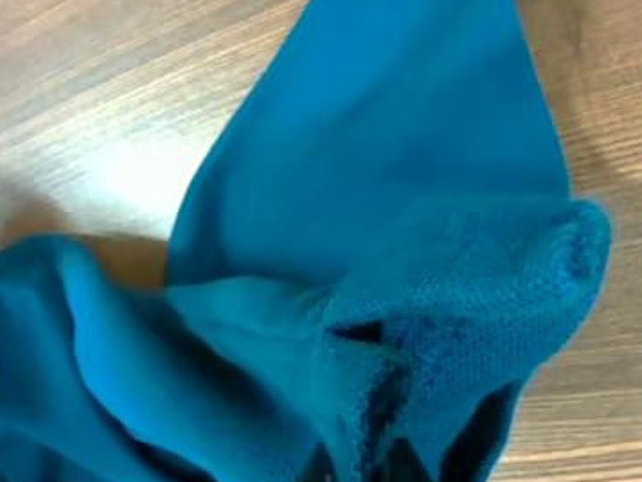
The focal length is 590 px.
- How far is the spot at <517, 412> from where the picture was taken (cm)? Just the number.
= 28.3
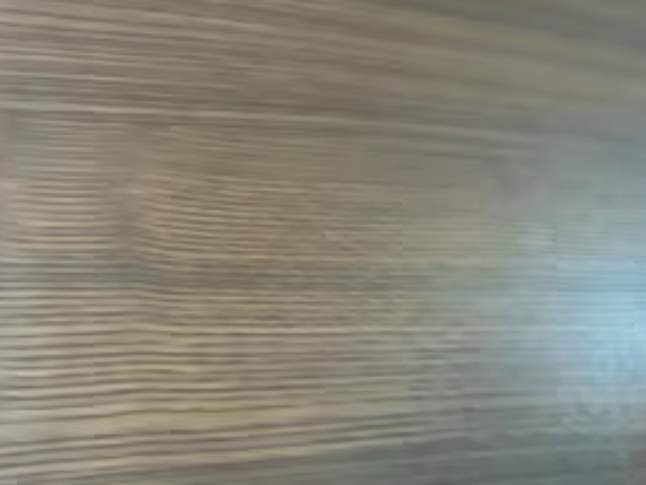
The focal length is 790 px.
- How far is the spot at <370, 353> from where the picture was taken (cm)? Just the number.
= 25.6
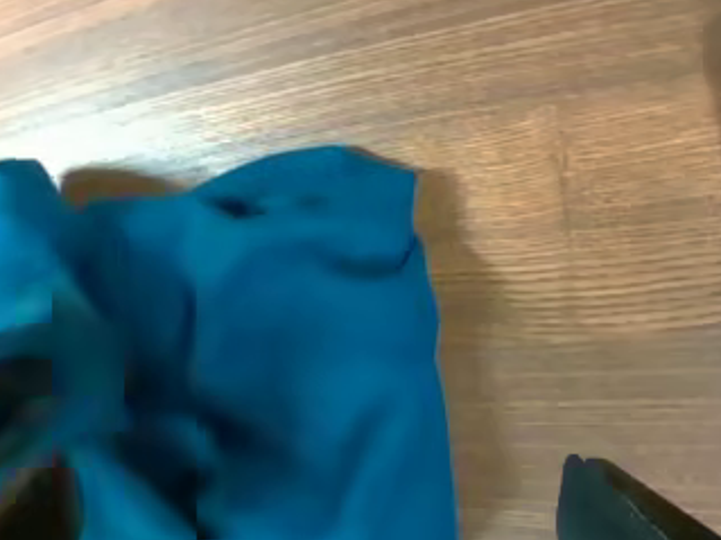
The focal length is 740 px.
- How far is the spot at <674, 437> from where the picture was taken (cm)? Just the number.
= 30.4
